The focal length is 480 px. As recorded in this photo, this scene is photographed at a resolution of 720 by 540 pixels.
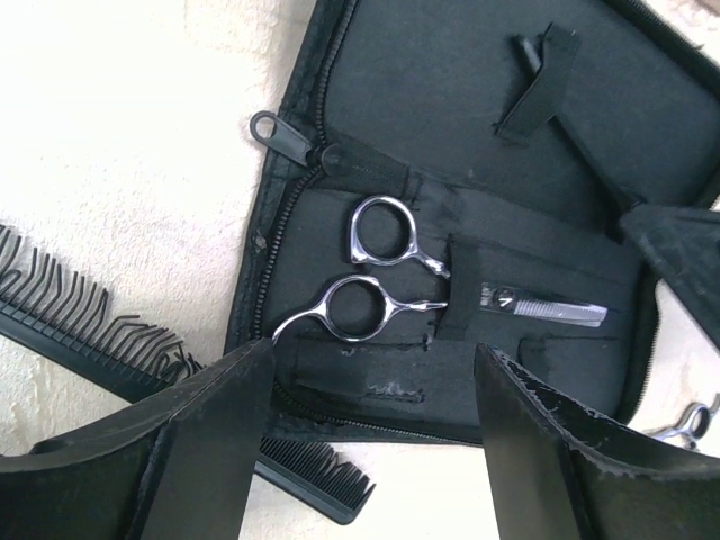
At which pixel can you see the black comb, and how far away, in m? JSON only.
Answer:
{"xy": [32, 304], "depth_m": 0.142}

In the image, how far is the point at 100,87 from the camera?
0.472 feet

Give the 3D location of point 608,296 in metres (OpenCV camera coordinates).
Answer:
(0.126, 0.013, 0.236)

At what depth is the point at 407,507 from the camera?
20.4 cm

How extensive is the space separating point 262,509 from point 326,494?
0.93 inches

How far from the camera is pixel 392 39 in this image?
0.511 feet

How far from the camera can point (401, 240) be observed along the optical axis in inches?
7.15

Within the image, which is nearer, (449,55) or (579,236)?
(449,55)

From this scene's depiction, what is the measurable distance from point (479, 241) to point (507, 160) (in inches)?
1.35

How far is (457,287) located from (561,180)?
0.067 m

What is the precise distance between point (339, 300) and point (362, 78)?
7.6 centimetres

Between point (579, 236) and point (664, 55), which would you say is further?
point (579, 236)

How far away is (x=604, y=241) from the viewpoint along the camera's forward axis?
0.752 ft

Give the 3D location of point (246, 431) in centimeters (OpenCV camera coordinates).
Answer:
(-2.8, 4.1, 12.4)

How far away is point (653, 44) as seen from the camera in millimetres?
179

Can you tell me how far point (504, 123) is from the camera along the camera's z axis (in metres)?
0.178

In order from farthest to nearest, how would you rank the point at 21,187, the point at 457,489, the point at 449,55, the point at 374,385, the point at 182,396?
the point at 457,489, the point at 374,385, the point at 449,55, the point at 21,187, the point at 182,396

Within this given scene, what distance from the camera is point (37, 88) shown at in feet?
0.453
